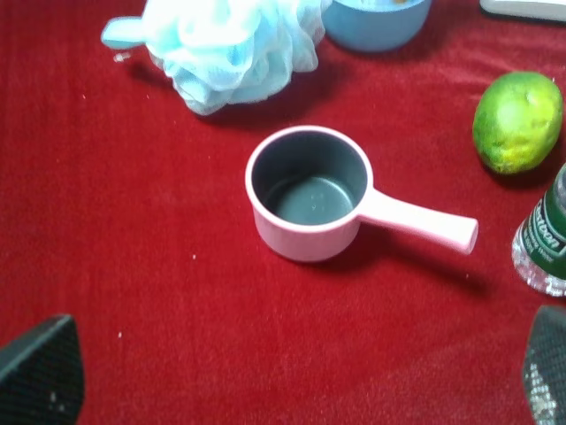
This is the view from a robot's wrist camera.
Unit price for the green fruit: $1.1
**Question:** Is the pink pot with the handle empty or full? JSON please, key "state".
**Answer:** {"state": "empty"}

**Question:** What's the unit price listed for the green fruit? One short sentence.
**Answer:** The green fruit is listed at $1.1 per unit.

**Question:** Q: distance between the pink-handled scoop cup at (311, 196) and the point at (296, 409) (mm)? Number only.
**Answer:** 160

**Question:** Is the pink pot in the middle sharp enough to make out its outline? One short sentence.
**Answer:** Yes, the pink pot's outline is clear.

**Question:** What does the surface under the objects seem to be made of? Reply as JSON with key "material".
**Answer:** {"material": "fabric"}

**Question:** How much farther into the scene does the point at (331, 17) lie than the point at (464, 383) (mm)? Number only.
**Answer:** 128

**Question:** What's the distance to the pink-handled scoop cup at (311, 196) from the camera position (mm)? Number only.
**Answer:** 421

